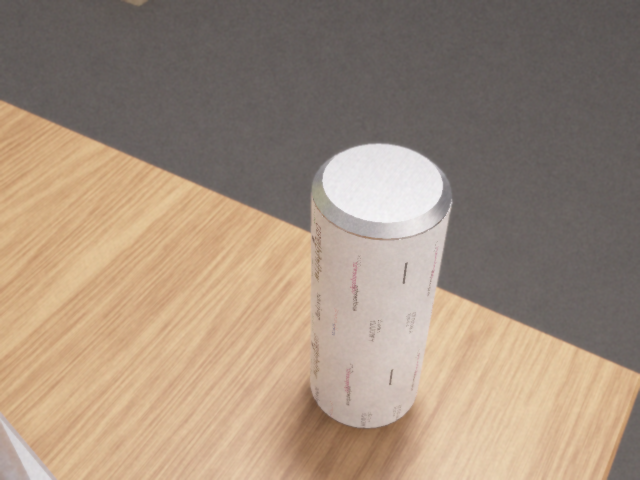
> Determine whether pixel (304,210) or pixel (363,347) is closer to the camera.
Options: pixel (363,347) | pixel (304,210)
pixel (363,347)
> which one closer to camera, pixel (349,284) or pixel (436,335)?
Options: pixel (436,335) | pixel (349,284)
pixel (349,284)
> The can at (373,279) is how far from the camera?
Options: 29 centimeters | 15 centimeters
29 centimeters
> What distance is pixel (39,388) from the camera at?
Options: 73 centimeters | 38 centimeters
38 centimeters
